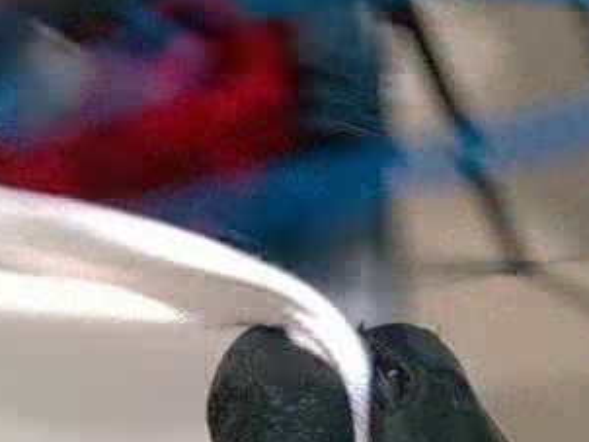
How far is pixel 254,415 to pixel 233,372 in centimeters? A rough figure will do. Answer in a sentence.

The real-world distance between pixel 254,415 and pixel 233,372 is approximately 1 centimetre.

what is distance of pixel 314,131 to the camera
Give it in centimeters. A rough figure will do. Answer in a sentence.

The depth at pixel 314,131 is 32 centimetres.

distance pixel 342,359 and pixel 314,261
Give it in centimeters. A rough figure will do. Answer in a sentence.

distance from pixel 342,359 to pixel 314,261 is roughly 22 centimetres

Pixel 242,370 is how far from the camera in centimeters? A rough figure will do. Answer in a sentence.

The depth of pixel 242,370 is 8 centimetres.

Work out how far pixel 254,415 is from the camera's viewpoint. Give it in centimeters. A rough figure will do. Answer in a sentence.

Pixel 254,415 appears at a camera distance of 7 centimetres.

